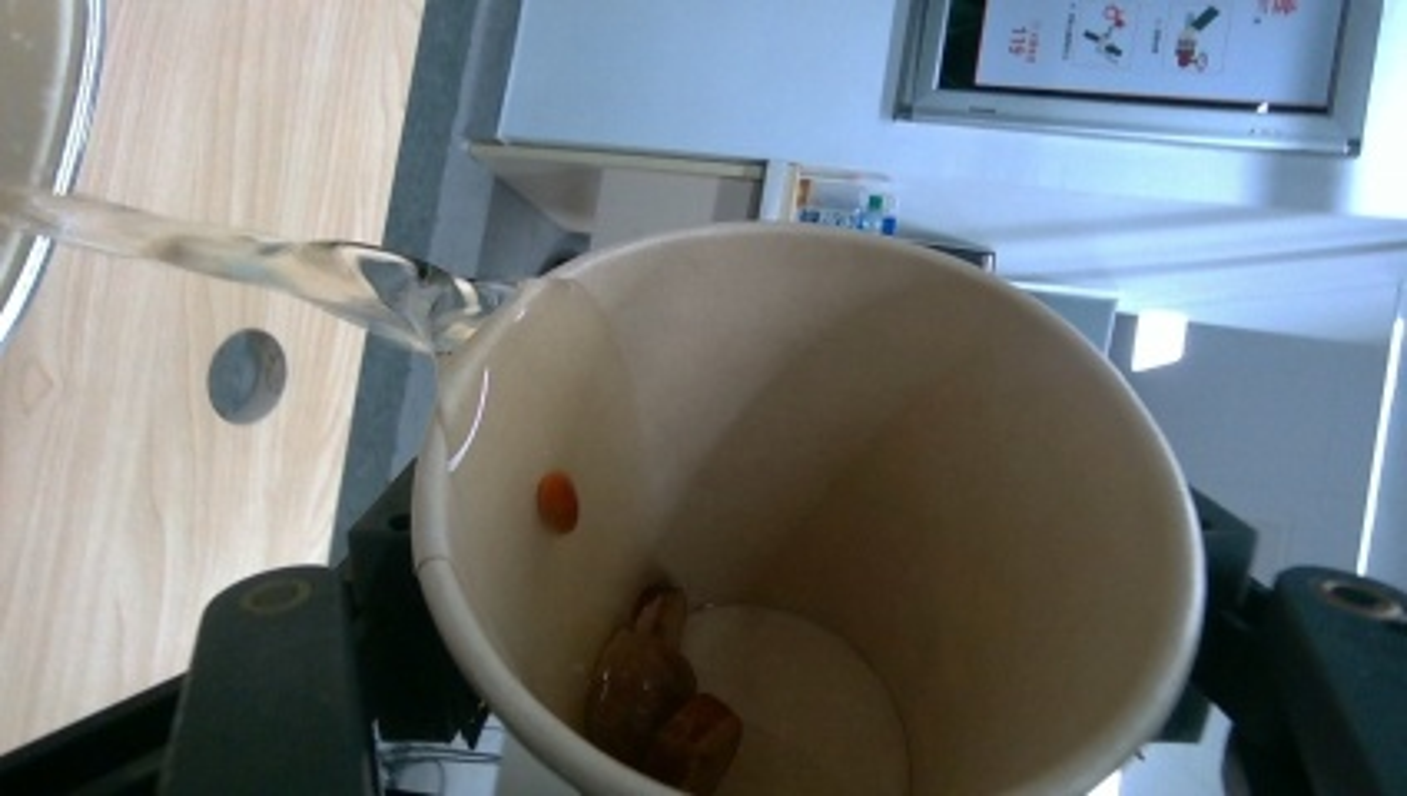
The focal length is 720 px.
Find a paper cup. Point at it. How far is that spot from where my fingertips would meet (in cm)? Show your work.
Where the fingertips would meet: at (758, 440), depth ~ 11.2 cm
Paper cup: at (798, 499), depth ~ 13.5 cm
Forward = object depth - fingertip depth = 13.5 - 11.2 = 2.3 cm
Right of the fingertips ~ 0.9 cm
Down from the fingertips ~ 1.2 cm
Total distance = sqrt(forward**2 + right**2 + down**2) = sqrt(2.3**2 + 0.9**2 + 1.2**2) = 2.7 cm
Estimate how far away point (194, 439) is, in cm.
33.9
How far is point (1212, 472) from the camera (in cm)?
201.2
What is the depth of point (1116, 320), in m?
2.05
